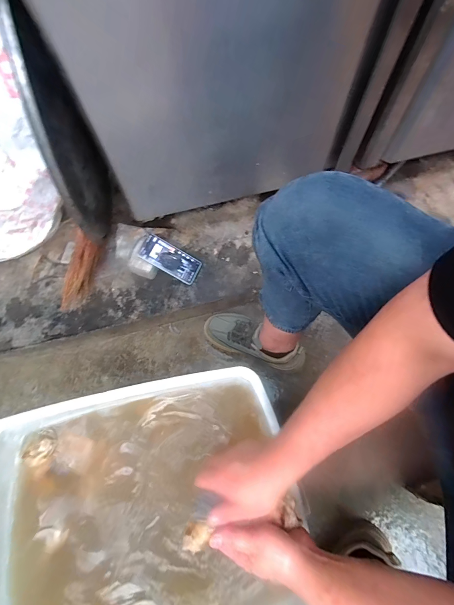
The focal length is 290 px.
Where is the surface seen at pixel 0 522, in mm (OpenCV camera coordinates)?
(-368, 357, 471)

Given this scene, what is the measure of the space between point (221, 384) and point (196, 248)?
17.79 inches

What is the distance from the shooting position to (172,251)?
80.7 cm

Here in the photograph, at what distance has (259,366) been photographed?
797 mm

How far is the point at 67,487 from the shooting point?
1.799ft

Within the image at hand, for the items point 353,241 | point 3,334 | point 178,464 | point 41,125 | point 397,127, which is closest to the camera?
point 353,241

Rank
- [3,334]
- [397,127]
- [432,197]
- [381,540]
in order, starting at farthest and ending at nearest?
[432,197] > [3,334] > [397,127] > [381,540]

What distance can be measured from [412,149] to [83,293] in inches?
38.38

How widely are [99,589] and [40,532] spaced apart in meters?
0.139

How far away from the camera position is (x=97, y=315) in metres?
0.796

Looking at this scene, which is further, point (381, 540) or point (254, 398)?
point (381, 540)

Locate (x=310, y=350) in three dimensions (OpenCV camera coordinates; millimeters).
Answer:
(235, 135, 817)

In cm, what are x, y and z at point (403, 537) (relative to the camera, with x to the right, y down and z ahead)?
(39.6, 52.8, 65.3)

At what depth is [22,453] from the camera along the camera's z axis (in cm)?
54.8

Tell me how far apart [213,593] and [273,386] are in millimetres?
426

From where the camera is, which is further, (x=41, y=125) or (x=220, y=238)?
(x=220, y=238)

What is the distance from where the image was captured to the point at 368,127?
0.704 meters

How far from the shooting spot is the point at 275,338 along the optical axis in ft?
2.222

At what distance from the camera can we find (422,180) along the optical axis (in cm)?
92.8

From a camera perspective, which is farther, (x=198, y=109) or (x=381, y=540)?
(x=381, y=540)

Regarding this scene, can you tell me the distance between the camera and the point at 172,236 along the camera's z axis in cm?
87.0

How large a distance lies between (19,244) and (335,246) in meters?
0.863

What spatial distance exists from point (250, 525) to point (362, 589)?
134mm
